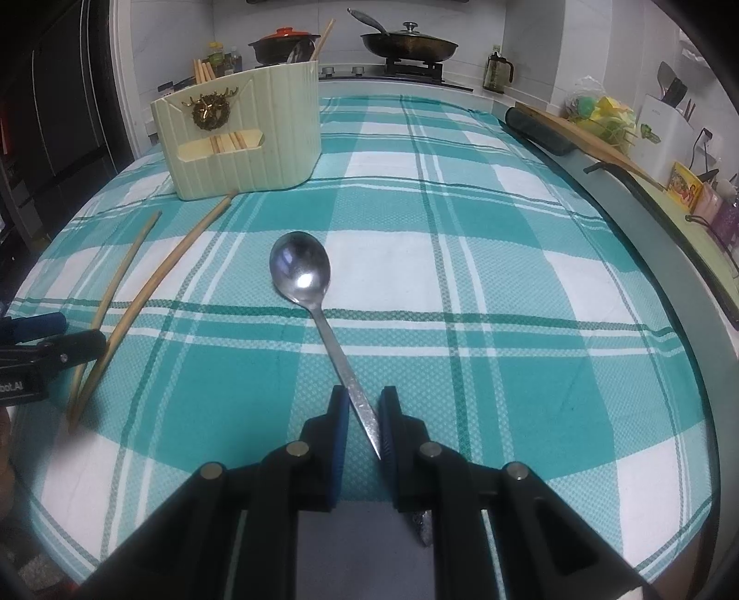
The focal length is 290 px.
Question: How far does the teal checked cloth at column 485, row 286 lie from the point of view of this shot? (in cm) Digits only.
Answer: 17.3

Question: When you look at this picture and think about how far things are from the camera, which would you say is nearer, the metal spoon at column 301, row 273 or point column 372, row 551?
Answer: point column 372, row 551

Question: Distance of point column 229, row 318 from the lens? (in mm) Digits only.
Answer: 154

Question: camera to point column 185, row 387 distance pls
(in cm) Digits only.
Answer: 12.6

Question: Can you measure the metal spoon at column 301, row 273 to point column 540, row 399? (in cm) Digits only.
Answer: 15.0

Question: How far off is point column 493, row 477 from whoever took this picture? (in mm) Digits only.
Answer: 67

